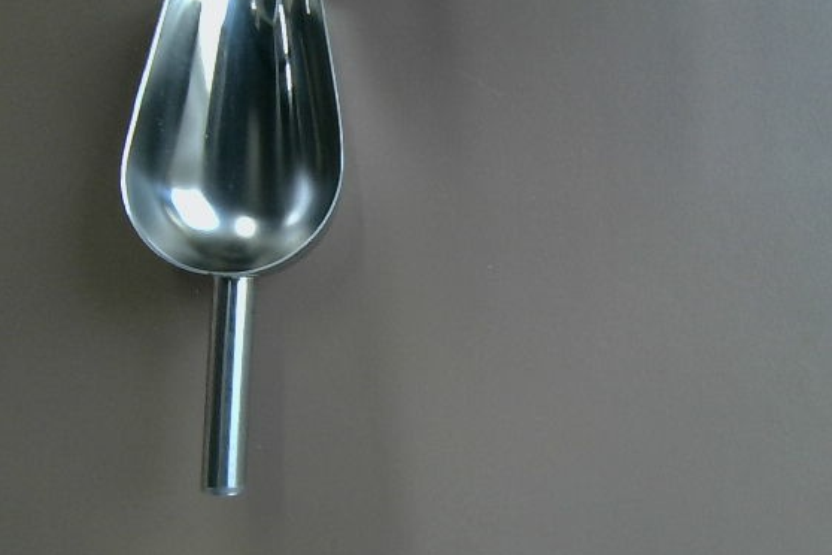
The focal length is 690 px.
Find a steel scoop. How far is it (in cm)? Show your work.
Pixel: (231, 164)
Endpoints: (123, 204), (307, 246)
Size in the image = sqrt((307 - 123)^2 + (246 - 204)^2) = 189 px
Actual size: about 7.8 cm
Distance from the camera = focal length * actual size / size in the image = 690 * 7.8 / 189 = 28.5 cm
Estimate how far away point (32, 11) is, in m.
0.333
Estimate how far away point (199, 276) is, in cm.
34.3
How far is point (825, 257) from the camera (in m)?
0.336
